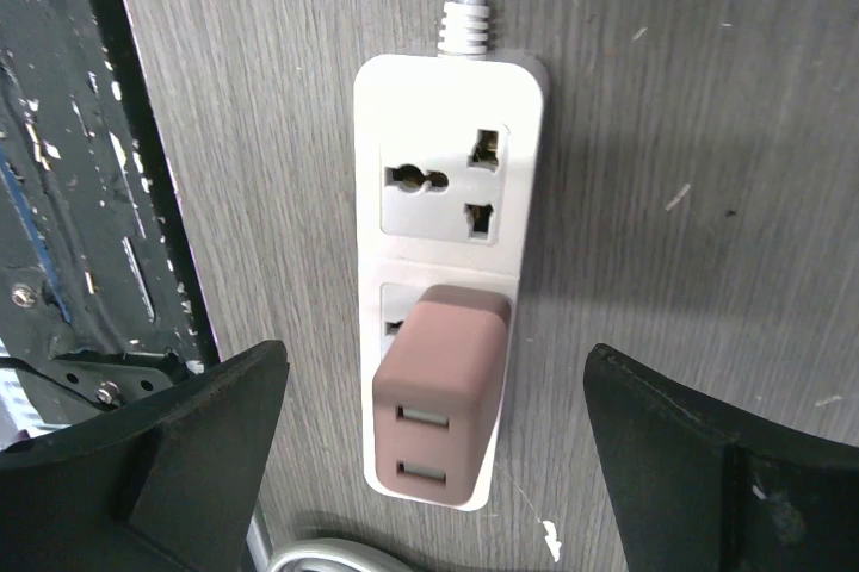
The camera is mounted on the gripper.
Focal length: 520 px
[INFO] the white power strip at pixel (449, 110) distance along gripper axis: 3.6 cm
